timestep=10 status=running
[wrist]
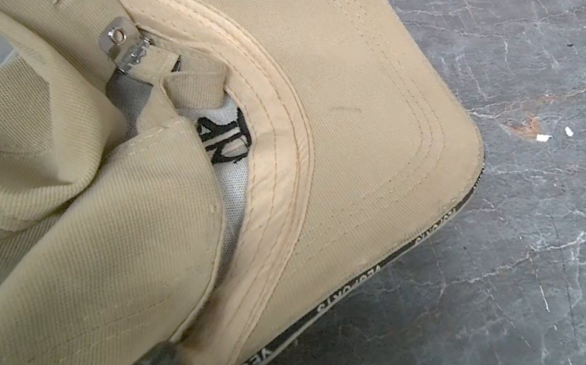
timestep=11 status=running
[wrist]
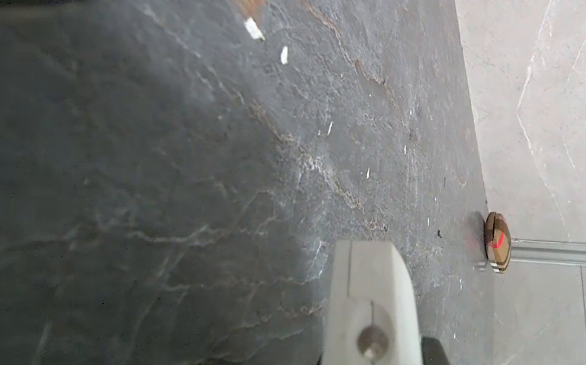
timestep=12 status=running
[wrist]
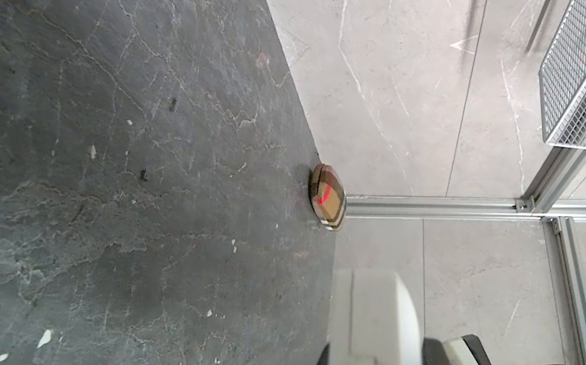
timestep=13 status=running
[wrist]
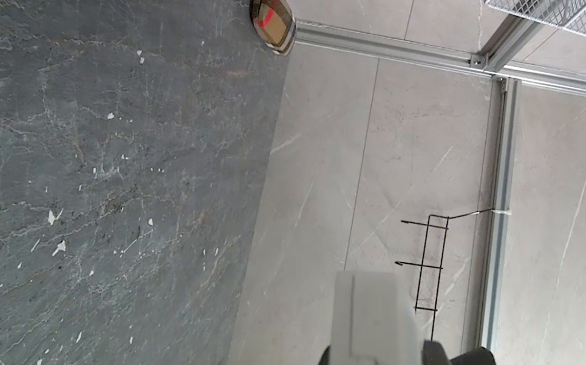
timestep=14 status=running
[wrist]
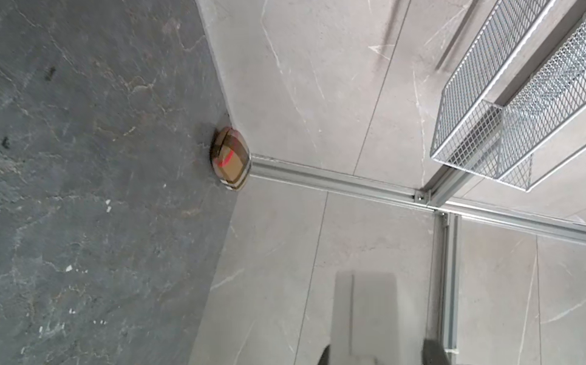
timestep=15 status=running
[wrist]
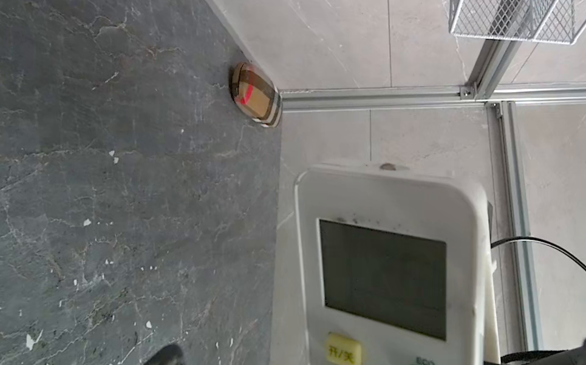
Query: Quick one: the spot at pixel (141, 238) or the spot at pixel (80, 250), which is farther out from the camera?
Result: The spot at pixel (141, 238).
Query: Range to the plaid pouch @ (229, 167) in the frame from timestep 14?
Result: 64.4 cm.
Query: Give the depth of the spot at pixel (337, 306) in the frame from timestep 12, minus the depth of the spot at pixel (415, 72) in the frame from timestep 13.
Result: -75.3 cm.
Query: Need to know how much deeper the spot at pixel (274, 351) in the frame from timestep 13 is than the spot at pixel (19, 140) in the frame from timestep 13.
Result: 57.7 cm.
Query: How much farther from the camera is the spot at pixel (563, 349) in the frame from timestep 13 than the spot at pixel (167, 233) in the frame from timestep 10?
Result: 59.7 cm.
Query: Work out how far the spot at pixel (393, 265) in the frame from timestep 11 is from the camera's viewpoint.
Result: 8.0 cm.
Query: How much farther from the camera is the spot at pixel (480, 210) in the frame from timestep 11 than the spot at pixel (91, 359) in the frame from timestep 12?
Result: 35.8 cm.
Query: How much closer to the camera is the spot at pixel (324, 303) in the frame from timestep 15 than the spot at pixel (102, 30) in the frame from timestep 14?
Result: 18.8 cm.
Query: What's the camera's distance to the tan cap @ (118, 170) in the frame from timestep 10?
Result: 16.0 cm.
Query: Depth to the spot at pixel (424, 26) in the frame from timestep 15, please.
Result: 59.4 cm.
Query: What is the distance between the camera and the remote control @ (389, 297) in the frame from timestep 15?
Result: 11.2 cm.
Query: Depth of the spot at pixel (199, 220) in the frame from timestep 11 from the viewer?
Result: 9.3 cm.
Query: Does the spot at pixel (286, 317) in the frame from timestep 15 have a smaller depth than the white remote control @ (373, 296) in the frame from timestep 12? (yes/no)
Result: No.
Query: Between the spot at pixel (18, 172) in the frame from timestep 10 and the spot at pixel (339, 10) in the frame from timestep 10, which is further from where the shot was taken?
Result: The spot at pixel (339, 10) in the frame from timestep 10.
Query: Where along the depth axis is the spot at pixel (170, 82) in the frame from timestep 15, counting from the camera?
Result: 44.5 cm.
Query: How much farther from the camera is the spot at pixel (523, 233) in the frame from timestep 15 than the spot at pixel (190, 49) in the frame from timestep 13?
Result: 29.2 cm.
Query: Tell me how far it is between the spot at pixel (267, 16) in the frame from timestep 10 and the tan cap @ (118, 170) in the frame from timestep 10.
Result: 9.2 cm.
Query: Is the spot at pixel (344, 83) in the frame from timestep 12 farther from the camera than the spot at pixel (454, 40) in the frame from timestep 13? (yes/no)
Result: No.
